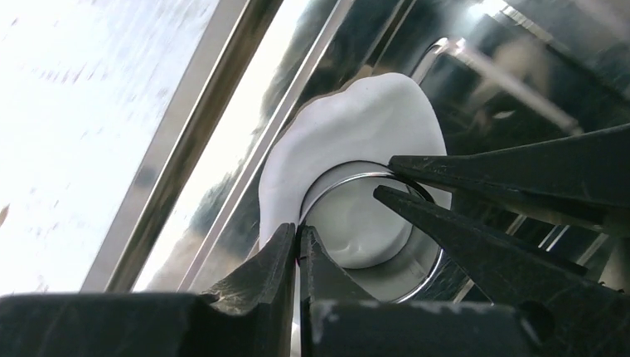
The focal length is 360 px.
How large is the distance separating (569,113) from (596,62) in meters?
0.024

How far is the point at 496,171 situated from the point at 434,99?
7.3cm

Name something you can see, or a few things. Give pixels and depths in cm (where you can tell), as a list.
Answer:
- metal ring cutter [420,272]
- white dough sheet [359,119]: 14.7 cm

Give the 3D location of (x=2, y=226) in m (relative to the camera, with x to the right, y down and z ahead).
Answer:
(-0.154, 0.023, 0.172)

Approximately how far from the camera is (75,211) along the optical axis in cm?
17.2

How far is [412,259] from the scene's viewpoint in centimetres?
16.4

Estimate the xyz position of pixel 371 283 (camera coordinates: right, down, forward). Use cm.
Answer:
(2.7, 4.9, 16.8)

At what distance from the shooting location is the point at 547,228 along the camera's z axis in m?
0.189

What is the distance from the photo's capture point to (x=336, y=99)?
145 millimetres

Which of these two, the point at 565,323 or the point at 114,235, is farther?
the point at 114,235

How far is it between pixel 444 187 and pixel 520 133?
0.078m

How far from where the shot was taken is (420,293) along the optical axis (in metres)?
0.192

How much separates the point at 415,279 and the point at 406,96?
0.080 m

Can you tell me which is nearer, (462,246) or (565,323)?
(565,323)

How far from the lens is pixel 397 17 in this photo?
15.6cm

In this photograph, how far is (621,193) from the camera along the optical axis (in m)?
0.068

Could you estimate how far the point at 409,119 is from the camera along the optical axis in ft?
0.490

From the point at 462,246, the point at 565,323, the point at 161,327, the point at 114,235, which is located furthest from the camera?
the point at 114,235
